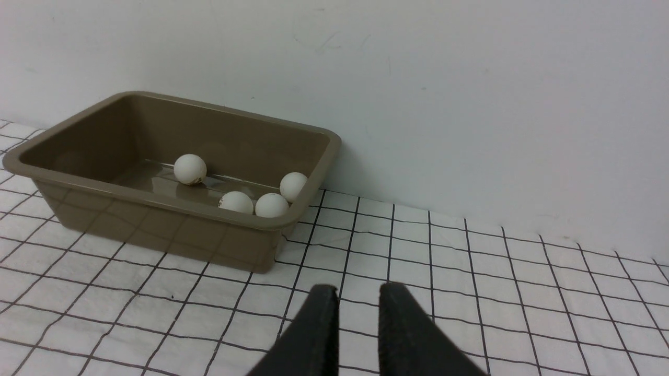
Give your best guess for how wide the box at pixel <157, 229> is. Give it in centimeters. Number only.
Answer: 31
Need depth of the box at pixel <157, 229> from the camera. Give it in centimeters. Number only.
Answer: 49
